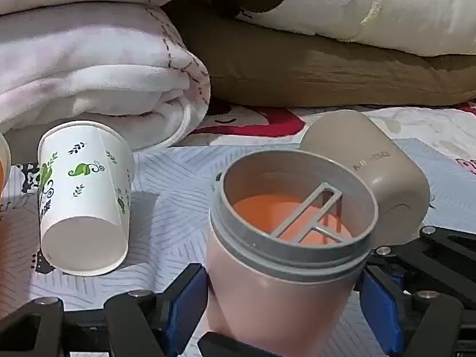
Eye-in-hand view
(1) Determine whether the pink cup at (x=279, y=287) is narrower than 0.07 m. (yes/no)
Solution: yes
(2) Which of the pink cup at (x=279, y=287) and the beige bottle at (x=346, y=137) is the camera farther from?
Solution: the beige bottle
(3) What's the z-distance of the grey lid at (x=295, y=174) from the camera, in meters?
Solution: 0.16 m
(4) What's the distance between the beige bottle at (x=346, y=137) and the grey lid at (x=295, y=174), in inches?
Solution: 7 in
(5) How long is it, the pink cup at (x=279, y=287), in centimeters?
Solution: 7 cm
